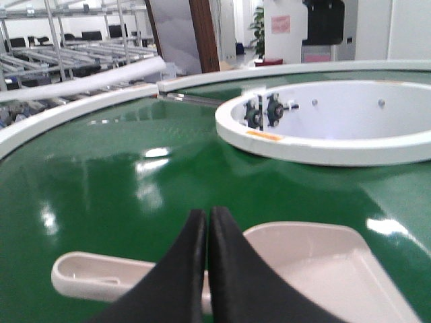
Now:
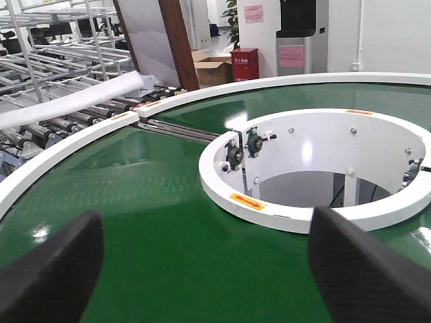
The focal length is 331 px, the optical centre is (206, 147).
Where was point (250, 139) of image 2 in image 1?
[271, 106]
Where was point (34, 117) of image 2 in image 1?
[56, 91]
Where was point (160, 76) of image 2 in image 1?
[183, 66]
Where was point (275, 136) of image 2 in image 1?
[297, 105]
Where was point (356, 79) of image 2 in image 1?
[385, 67]
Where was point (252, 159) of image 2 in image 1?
[271, 128]
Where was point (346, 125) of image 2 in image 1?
[373, 96]
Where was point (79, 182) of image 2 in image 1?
[93, 130]
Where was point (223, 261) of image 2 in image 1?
[234, 183]
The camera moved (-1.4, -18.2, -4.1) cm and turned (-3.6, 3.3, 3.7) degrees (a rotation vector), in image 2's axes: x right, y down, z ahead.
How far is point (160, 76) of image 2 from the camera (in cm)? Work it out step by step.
Same point in image 1: (183, 66)
Lens distortion: small
Corrected for the turn = (183, 66) rotated by (3.6, -3.3, -3.7) degrees = (157, 45)
Disparity in y = 45 - 76 = -31 px
Pixels from centre = 45 - 147 = -102 px
Depth = (focal length · move down - pixels from centre · move ahead) / disparity = (331 · (-18.2) - (-102) · (-4.1)) / (-31) = (-6024.2 - 418.2) / (-31) = -6442.4 / (-31) = 207.8 cm
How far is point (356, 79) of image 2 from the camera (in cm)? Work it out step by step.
Same point in image 1: (385, 67)
Lens distortion: small
Corrected for the turn = (385, 67) rotated by (3.6, -3.3, -3.7) degrees = (358, 37)
Disparity in y = 37 - 79 = -42 px
Pixels from centre = 37 - 147 = -110 px
Depth = (focal length · move down - pixels from centre · move ahead) / disparity = (331 · (-18.2) - (-110) · (-4.1)) / (-42) = (-6024.2 - 451) / (-42) = -6475.2 / (-42) = 154.2 cm
